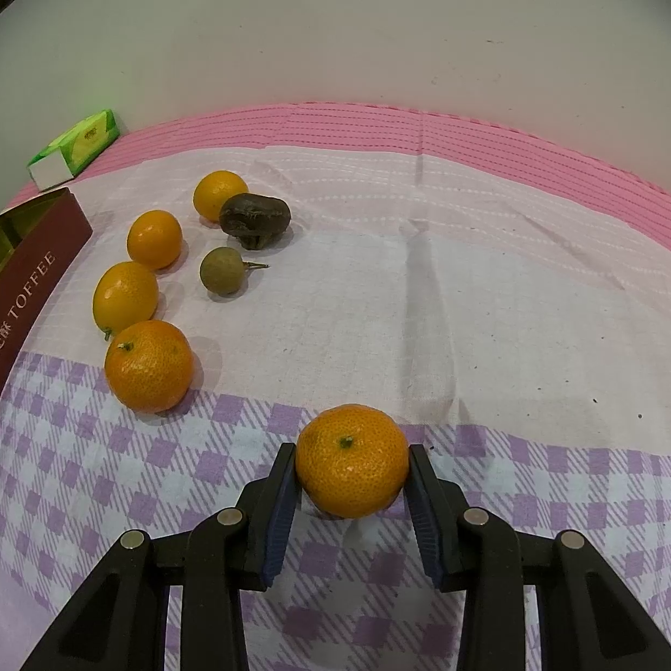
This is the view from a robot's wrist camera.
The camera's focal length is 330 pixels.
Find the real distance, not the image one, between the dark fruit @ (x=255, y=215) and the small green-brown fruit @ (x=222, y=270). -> About 1.4 in apart.
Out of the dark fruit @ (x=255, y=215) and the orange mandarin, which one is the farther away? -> It would be the dark fruit.
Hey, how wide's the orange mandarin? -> Around 1.4 in, I'd say.
